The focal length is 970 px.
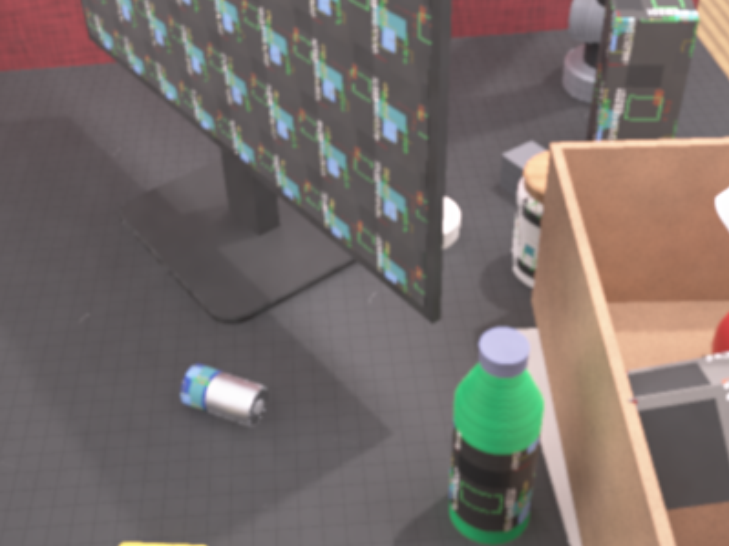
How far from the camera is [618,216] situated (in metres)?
0.793

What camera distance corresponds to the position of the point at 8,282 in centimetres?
90.1

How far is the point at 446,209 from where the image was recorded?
93.6 cm

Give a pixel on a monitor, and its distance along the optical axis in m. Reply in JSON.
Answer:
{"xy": [273, 19], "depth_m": 0.696}

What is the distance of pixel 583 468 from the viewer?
0.671 metres

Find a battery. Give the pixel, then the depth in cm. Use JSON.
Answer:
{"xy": [223, 395], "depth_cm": 75.4}

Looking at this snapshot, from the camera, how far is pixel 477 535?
0.686m

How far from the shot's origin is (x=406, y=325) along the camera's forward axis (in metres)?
0.848

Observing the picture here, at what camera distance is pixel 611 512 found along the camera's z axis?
597 millimetres

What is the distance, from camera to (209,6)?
77.0 cm
